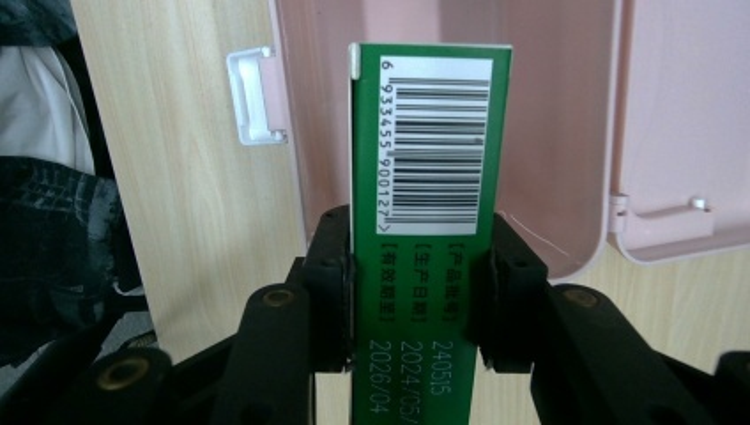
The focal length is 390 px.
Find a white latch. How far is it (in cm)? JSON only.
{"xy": [253, 114], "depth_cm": 19.6}
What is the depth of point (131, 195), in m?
0.305
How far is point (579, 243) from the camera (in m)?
0.214
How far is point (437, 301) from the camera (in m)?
0.082
